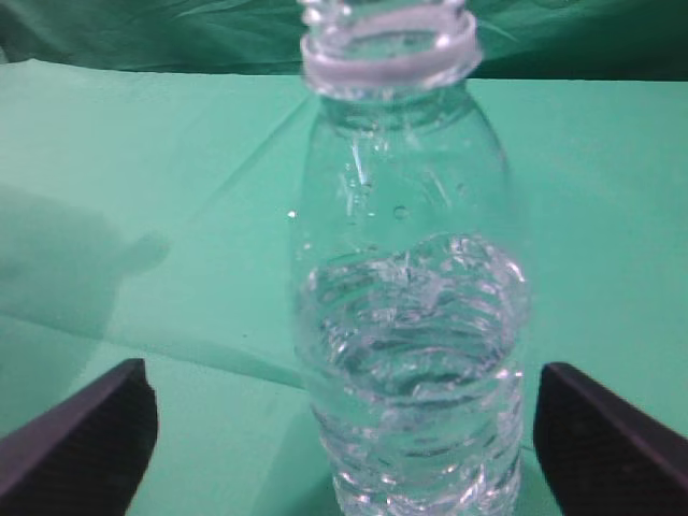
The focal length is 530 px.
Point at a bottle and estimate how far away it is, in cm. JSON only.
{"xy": [426, 145], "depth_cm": 40.7}
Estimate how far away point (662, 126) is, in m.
0.368
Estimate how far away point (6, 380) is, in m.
0.278
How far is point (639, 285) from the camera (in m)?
0.263
